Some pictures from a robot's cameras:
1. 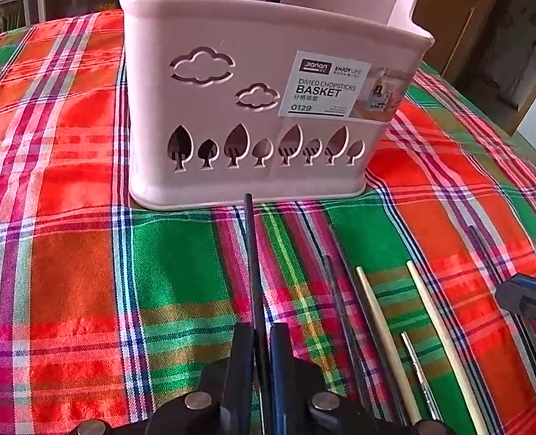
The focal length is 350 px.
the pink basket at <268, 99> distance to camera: 14.9 centimeters
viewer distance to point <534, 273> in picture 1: 20.6 centimeters
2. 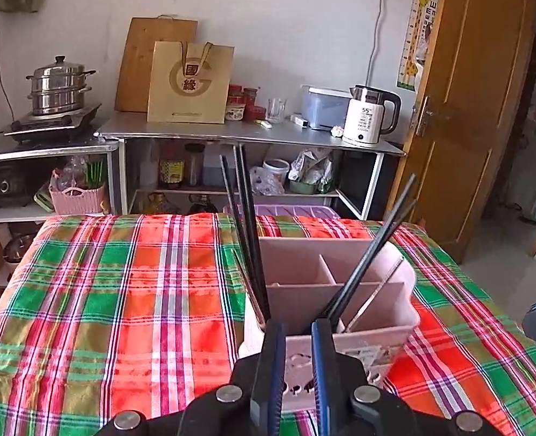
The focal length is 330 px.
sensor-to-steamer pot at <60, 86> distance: 102.1 centimeters
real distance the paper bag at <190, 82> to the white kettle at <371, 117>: 71.3 centimeters
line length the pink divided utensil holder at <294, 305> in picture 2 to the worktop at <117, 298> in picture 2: 25.0 centimeters
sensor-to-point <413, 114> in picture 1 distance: 32.1 centimeters
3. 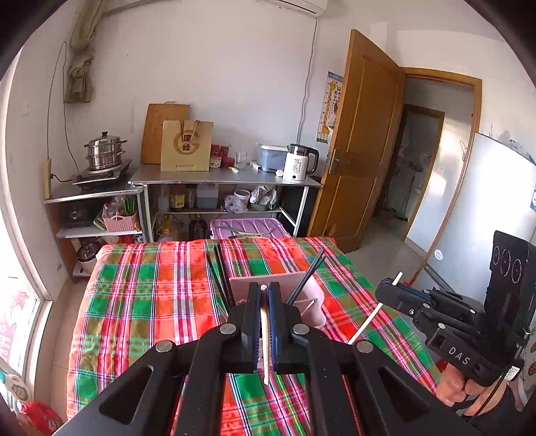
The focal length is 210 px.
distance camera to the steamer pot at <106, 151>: 87.1 centimeters
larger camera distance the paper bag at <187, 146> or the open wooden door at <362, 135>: the open wooden door
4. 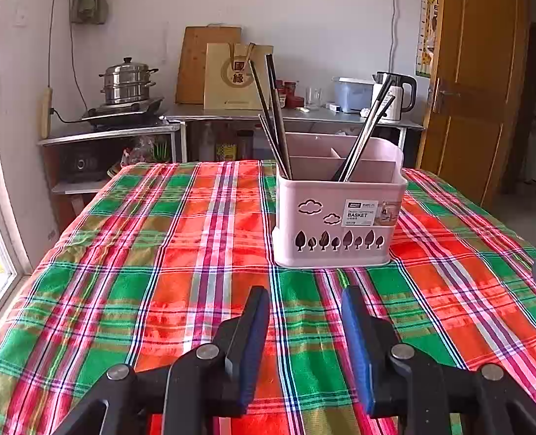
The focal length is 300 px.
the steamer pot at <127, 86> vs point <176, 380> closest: point <176, 380>
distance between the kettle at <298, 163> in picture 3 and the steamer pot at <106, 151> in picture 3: 120.5 centimeters
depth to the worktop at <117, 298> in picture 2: 39.4 centimeters
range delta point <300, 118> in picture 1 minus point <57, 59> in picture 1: -11.5 centimeters
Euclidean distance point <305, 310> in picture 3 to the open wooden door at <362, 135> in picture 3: 145.6 centimeters
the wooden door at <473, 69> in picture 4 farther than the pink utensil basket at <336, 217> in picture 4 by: 84.8 centimeters
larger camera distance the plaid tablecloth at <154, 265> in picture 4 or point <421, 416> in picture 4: the plaid tablecloth at <154, 265> in picture 4
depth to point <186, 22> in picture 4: 137.4 centimeters
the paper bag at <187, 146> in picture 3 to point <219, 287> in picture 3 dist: 99.0 centimeters
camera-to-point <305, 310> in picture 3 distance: 32.8 centimeters
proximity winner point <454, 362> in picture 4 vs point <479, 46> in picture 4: point <454, 362> in picture 4
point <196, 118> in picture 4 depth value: 118.3 centimeters
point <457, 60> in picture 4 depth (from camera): 114.2 centimeters
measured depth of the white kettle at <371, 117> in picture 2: 121.3 centimeters
